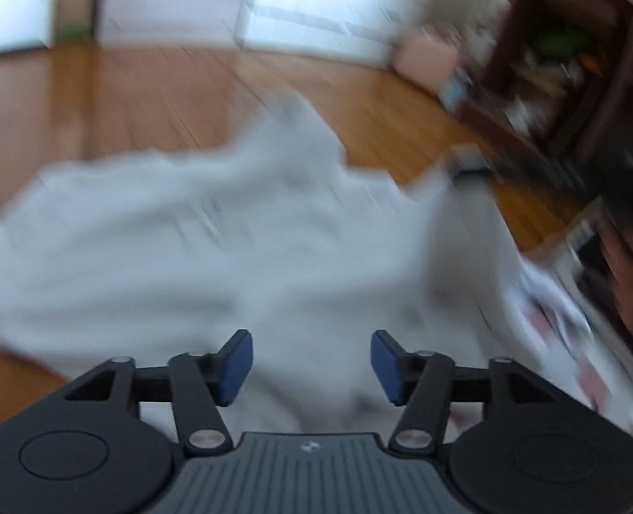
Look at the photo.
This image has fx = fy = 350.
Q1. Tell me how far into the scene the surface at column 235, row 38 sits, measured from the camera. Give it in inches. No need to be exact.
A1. 37 in.

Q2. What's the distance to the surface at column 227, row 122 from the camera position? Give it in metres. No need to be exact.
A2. 0.53 m.

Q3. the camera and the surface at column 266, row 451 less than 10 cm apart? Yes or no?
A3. Yes.

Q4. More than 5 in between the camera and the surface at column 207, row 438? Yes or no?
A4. No.

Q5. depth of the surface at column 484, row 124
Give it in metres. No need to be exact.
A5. 0.95 m.

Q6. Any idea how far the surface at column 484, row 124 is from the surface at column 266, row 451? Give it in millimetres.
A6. 1132 mm.

